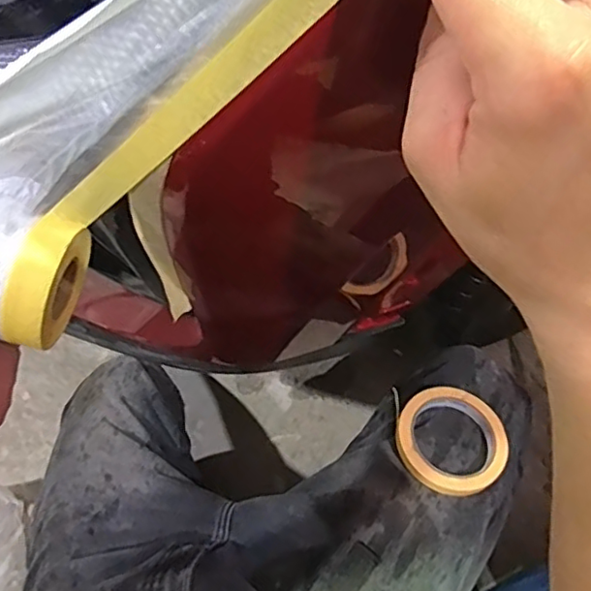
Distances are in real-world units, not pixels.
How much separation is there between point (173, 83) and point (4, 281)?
97 millimetres

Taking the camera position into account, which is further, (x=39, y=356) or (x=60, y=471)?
(x=39, y=356)

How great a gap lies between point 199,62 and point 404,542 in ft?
1.503

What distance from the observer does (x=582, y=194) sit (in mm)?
158

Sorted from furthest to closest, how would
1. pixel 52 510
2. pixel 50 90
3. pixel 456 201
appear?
pixel 52 510, pixel 50 90, pixel 456 201

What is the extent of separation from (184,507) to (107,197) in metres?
0.458

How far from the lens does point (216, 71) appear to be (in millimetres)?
216

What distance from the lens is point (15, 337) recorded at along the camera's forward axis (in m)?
0.234

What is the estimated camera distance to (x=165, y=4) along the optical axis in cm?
19.6

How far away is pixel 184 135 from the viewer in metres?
0.229

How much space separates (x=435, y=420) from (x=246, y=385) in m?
0.371

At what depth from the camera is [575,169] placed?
0.153m

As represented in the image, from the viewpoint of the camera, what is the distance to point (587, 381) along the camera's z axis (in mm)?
196

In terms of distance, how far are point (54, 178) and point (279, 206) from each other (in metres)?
0.304

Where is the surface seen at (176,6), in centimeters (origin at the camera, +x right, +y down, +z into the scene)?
(-3.9, -9.5, 19.8)

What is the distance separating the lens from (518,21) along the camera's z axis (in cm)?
14.0

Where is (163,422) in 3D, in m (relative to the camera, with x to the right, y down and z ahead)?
(-0.160, 0.154, 0.729)

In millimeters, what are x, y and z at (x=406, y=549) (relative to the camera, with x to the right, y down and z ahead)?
(98, 224, 531)

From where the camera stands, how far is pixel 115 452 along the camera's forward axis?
66.1 cm

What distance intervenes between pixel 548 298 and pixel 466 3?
0.298ft

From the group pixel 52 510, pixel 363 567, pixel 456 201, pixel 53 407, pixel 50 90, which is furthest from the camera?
pixel 53 407

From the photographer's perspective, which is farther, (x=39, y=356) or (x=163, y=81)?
(x=39, y=356)

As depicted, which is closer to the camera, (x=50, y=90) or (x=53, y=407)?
(x=50, y=90)
